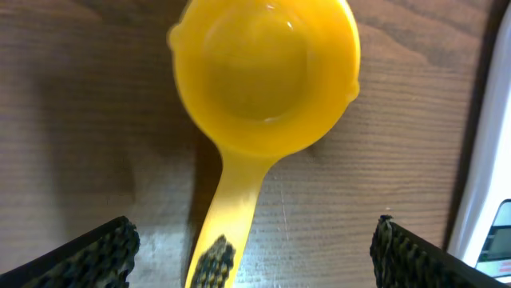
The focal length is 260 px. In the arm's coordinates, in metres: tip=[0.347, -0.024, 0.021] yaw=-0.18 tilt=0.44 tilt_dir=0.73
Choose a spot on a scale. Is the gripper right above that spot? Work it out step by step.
Scale: at (480, 245)
Spot straight below the gripper: (245, 220)
Error right in the image ~ 0.138 m
Error up in the image ~ -0.029 m
Image right, in the arm's axes = (cos(yaw), sin(yaw)) = (cos(-0.18), sin(-0.18)) = (0.984, -0.179)
Image up, in the arm's axes = (-sin(yaw), cos(yaw)) = (0.179, 0.984)
Move = error right * image right + error up * image up = 0.138 * (0.984, -0.179) + (-0.029) * (0.179, 0.984) = (0.131, -0.053) m
Target = tip + move = (0.347, -0.024) + (0.131, -0.053) = (0.478, -0.077) m
Distance to move = sqrt(0.131**2 + (-0.053)**2) = 0.141 m
Lined up (within 0.02 m)? 0.141 >= 0.02, so no
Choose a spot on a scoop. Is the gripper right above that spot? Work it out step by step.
Scoop: at (267, 54)
Spot straight below the gripper: (245, 220)
Error right in the image ~ 0.011 m
Error up in the image ~ 0.070 m
Image right, in the arm's axes = (cos(yaw), sin(yaw)) = (cos(-0.18), sin(-0.18)) = (0.984, -0.179)
Image up, in the arm's axes = (-sin(yaw), cos(yaw)) = (0.179, 0.984)
Move = error right * image right + error up * image up = 0.011 * (0.984, -0.179) + 0.070 * (0.179, 0.984) = (0.023, 0.067) m
Target = tip + move = (0.347, -0.024) + (0.023, 0.067) = (0.370, 0.043) m
Distance to move = sqrt(0.023**2 + 0.067**2) = 0.071 m
Lined up (within 0.02 m)? 0.071 >= 0.02, so no
